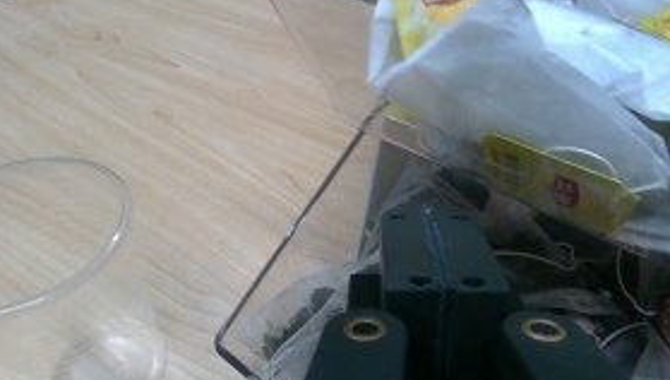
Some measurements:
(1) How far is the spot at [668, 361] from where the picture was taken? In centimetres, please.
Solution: 13.2 centimetres
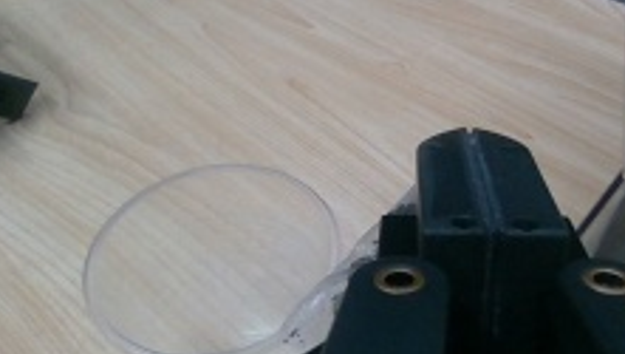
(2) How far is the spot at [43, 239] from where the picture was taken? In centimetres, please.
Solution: 31.1 centimetres
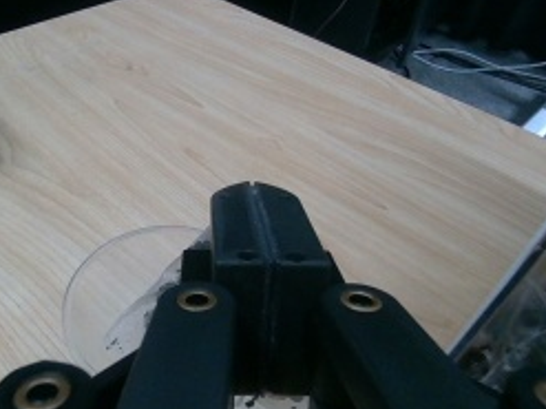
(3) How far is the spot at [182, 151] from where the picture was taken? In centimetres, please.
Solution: 36.6 centimetres
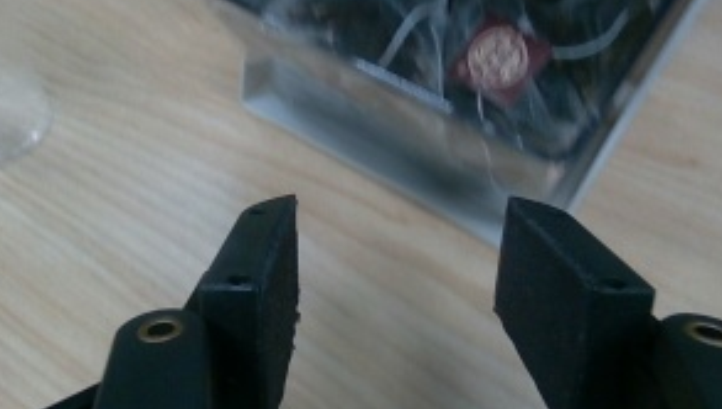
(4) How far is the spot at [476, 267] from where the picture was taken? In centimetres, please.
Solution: 18.9 centimetres
